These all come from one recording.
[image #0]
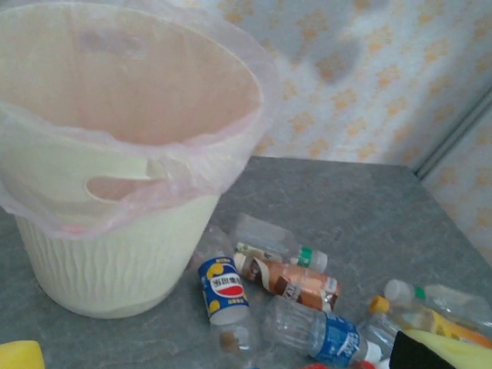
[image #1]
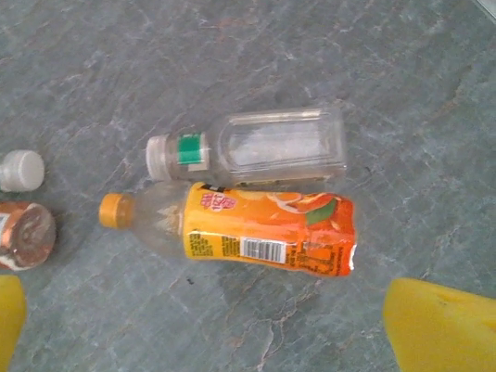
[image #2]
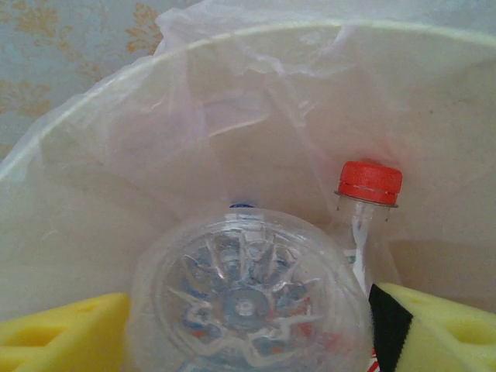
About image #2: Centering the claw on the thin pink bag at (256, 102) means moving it 0.3 centimetres to the right and 4.8 centimetres up.
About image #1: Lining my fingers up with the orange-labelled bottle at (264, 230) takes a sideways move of 4.4 centimetres to the right.
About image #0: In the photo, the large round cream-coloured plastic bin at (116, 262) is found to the left of the gripper.
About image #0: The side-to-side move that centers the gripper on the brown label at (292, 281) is 11.3 centimetres to the right.
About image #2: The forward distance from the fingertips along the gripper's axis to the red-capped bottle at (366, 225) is 6.7 centimetres.
